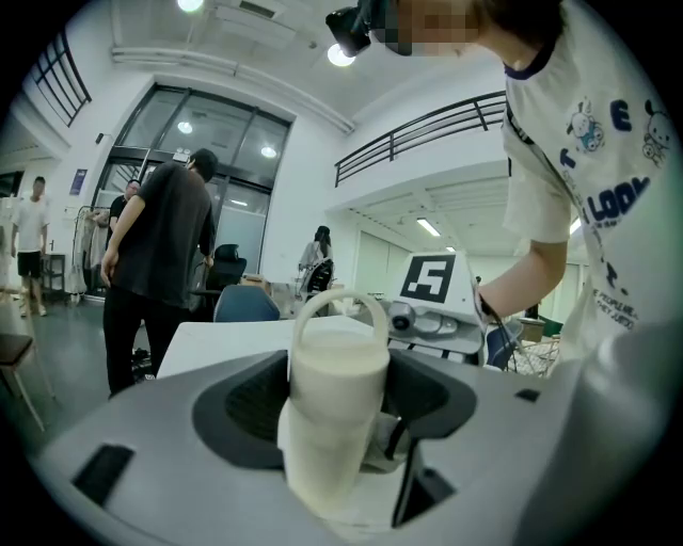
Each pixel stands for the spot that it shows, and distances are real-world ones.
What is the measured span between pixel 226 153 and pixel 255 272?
8.348 ft

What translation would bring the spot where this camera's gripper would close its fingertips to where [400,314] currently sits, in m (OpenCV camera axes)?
(0.051, -0.012, 0.037)

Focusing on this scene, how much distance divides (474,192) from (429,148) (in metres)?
1.151

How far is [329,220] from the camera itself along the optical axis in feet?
12.151

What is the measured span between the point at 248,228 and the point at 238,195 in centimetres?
70.1

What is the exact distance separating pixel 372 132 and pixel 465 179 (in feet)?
8.211

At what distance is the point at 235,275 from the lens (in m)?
1.303

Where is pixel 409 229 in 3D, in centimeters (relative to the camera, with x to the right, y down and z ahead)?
(225.1, -135.8, 484.0)

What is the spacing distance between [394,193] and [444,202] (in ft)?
3.796

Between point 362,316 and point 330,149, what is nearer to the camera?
point 362,316

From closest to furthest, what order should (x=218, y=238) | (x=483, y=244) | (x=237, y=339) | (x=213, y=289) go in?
(x=237, y=339) < (x=213, y=289) < (x=218, y=238) < (x=483, y=244)

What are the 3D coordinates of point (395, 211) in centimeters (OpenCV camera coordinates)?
(137.9, -148.6, 369.4)

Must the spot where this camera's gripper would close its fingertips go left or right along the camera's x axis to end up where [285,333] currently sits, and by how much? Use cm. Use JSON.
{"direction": "left", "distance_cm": 19.0}

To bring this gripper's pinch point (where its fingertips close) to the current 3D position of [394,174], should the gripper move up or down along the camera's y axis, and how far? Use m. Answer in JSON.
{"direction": "up", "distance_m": 1.585}

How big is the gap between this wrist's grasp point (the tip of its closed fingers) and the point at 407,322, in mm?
67

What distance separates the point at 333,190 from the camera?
3.451 m

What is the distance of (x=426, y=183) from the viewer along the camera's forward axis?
200.8 centimetres

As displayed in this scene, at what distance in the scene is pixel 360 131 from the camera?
3.293 metres

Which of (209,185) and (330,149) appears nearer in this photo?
(209,185)

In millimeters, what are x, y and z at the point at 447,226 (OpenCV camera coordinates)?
(2932, -1228, 3780)

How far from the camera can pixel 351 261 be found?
4.241m

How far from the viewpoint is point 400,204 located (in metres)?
3.253

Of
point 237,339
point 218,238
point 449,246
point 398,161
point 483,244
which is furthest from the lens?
point 449,246

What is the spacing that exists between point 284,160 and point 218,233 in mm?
2018

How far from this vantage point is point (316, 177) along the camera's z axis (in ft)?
11.144

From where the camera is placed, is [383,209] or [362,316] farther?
[383,209]

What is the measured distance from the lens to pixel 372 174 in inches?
101.04
